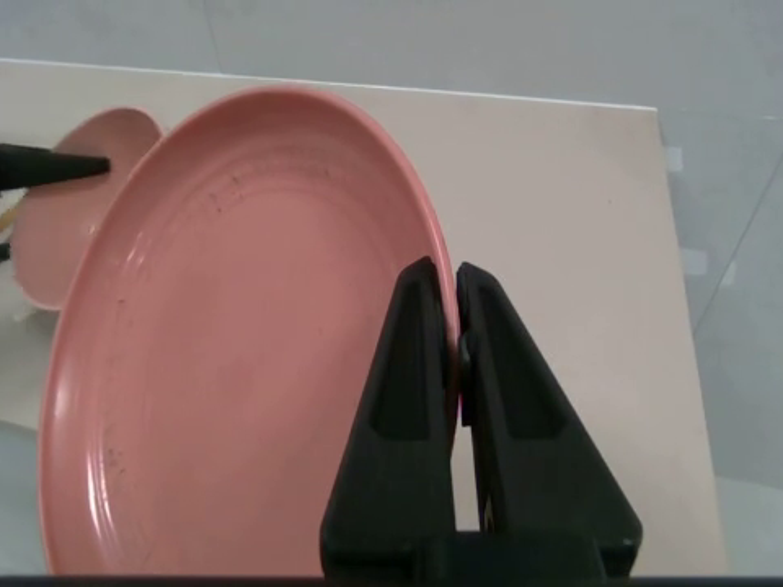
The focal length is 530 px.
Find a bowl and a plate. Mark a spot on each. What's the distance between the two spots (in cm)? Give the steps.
Bowl: at (72, 212), depth: about 36.6 cm
Plate: at (237, 361), depth: about 16.6 cm
Difference across the image: about 19.5 cm
Depth difference = 36.6 - 16.6 = 20.0 cm
Distance = sqrt(difference across the image^2 + depth difference^2) = sqrt(19.5^2 + 20.0^2) = 27.9 cm
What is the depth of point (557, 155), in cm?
50.1
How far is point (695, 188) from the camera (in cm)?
72.4
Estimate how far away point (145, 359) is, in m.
0.180
